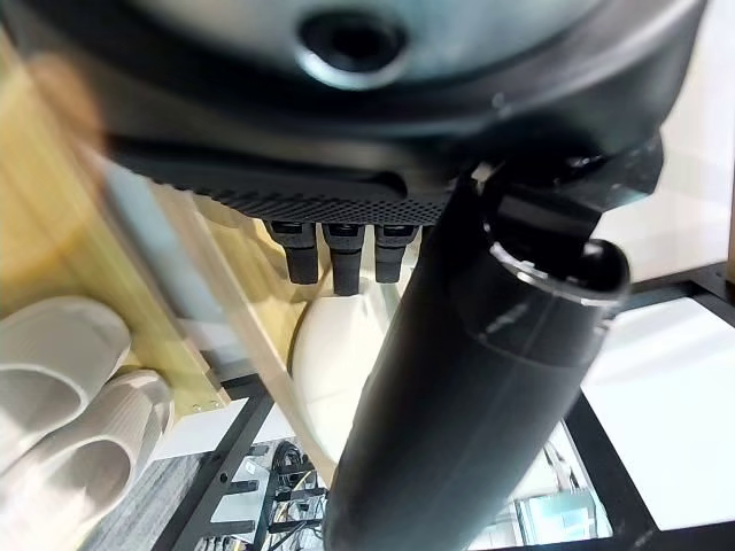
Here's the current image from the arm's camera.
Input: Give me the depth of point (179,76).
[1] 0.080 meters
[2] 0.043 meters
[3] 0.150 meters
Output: 2
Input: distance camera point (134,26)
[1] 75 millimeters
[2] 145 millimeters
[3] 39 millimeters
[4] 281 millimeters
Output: 3
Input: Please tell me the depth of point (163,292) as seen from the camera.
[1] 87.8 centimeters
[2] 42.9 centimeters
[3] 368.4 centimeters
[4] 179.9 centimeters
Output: 2
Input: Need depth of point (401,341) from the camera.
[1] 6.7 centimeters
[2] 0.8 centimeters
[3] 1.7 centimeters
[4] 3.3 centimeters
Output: 1
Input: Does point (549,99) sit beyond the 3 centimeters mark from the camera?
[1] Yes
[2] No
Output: 1
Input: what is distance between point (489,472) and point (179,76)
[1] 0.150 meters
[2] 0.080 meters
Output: 2
